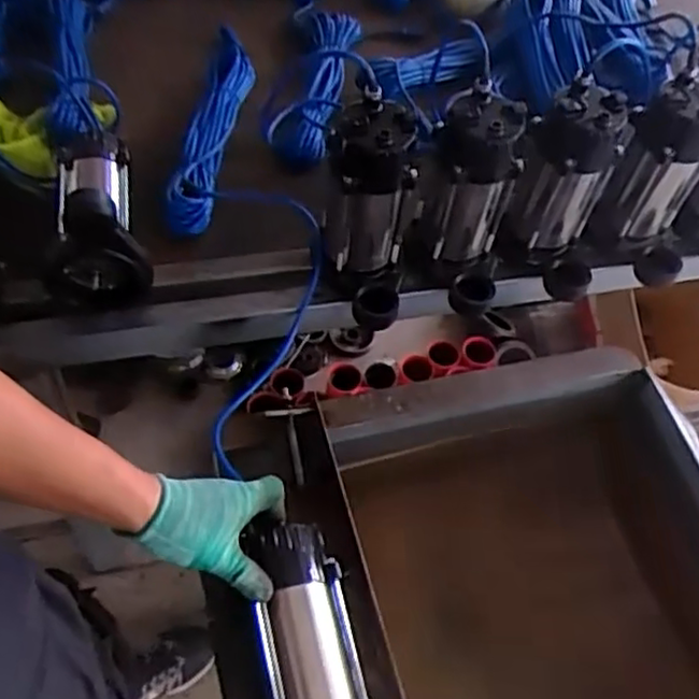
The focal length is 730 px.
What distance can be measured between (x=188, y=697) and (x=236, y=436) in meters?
0.805

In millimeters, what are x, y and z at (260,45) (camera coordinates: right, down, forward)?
(-135, -464, 1112)

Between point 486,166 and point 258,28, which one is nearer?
point 486,166

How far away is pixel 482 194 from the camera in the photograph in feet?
3.029

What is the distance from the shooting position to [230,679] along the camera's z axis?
66.5cm

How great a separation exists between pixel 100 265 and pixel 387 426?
0.373 meters

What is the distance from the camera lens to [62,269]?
83.3 cm

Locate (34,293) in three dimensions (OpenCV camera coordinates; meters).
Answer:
(-0.366, -0.066, 0.847)

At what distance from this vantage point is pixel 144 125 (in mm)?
990

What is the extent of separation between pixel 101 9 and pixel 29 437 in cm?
85.2

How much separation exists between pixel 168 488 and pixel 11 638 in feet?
0.639

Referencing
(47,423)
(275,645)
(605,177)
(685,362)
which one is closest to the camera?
(47,423)

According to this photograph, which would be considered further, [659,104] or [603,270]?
[603,270]

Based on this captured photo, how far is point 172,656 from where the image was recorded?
133.1 cm

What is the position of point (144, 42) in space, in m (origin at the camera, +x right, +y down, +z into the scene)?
(-0.302, -0.453, 1.075)

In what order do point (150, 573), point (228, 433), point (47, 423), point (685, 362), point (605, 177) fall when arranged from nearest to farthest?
point (47, 423) < point (228, 433) < point (605, 177) < point (150, 573) < point (685, 362)

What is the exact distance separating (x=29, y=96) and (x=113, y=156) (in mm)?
292

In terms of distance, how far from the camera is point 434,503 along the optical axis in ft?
3.211

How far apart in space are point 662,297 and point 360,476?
1119mm

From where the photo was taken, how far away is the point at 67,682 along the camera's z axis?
454 millimetres

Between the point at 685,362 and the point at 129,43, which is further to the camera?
the point at 685,362

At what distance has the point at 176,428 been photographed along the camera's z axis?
1.694 metres

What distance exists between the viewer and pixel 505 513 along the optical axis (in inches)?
38.10
